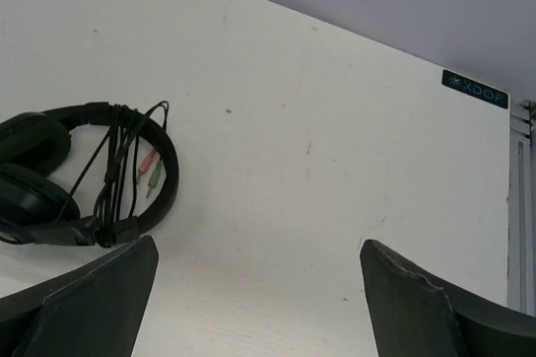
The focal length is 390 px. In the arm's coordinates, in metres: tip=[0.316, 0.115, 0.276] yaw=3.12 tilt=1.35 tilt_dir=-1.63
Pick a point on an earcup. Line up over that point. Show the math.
Earcup: pixel (33, 142)
Where the gripper would land: (225, 337)
Gap right in the image ≈ -0.196 m
Gap up in the image ≈ 0.161 m
Image right, in the arm's axes = (cos(yaw), sin(yaw)) = (cos(3.12), sin(3.12)) = (-1.000, 0.022)
Image up, in the arm's axes = (-sin(yaw), cos(yaw)) = (-0.022, -1.000)
Move = gap right * image right + gap up * image up = -0.196 * (-1.000, 0.022) + 0.161 * (-0.022, -1.000) = (0.192, -0.165) m
Target = tip + move = (0.316, 0.115) + (0.192, -0.165) = (0.508, -0.050) m
Distance to move = sqrt(0.192^2 + (-0.165)^2) = 0.253 m
Already lined up (within 0.02 m)? 0.253 >= 0.02, so no
